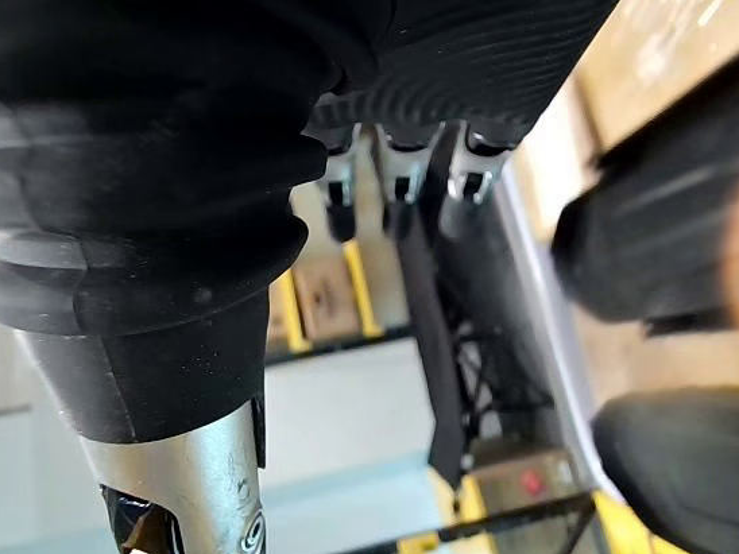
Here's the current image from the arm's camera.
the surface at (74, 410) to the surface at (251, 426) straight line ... 0.031 m
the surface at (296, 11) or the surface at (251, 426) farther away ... the surface at (251, 426)
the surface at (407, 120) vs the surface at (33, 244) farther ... the surface at (407, 120)
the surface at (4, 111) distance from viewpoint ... 0.042 m
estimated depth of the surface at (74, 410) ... 0.062 m
